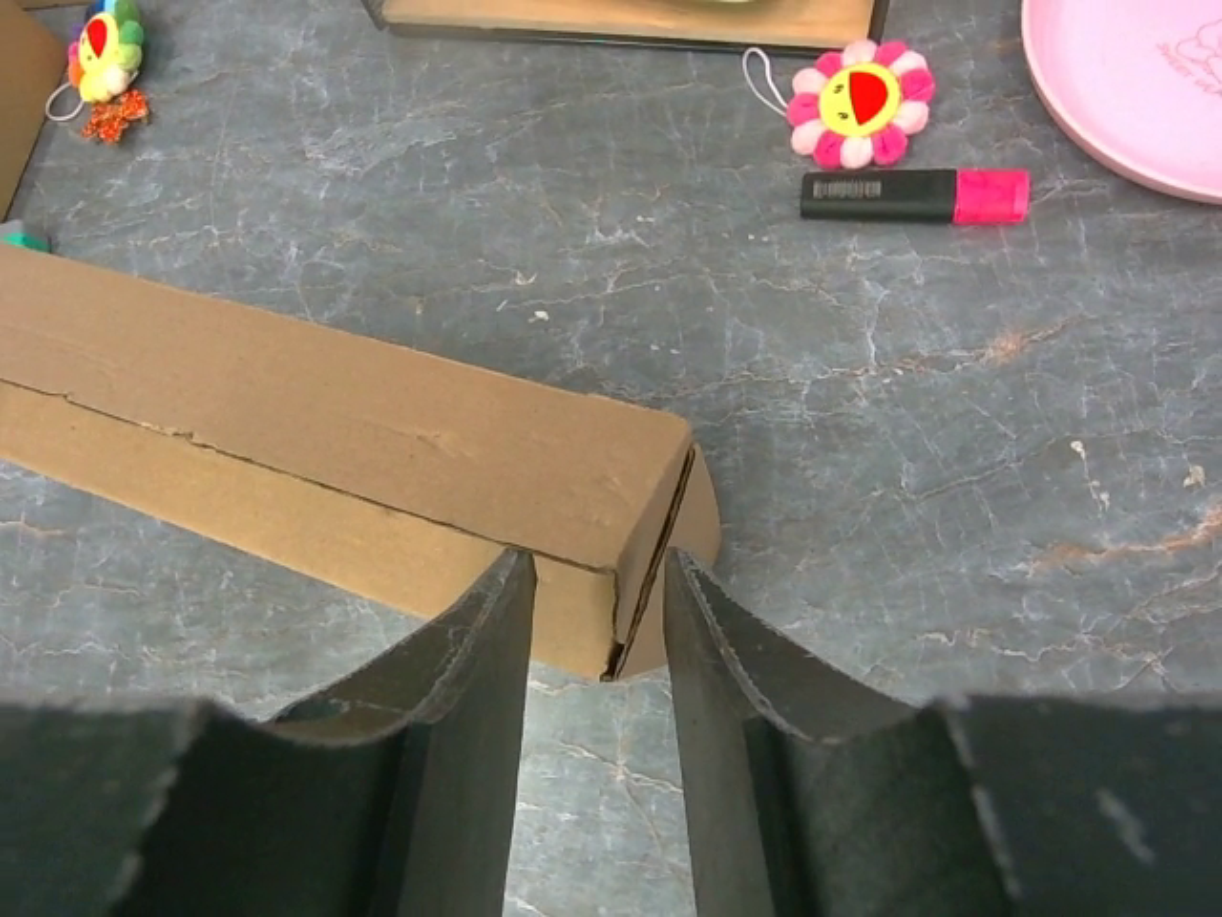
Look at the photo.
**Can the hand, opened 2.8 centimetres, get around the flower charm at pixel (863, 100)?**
no

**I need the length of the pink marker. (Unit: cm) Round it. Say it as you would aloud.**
ten centimetres

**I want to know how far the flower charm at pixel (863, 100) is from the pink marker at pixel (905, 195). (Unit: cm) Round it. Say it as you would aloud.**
six centimetres

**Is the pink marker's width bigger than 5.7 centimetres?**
no

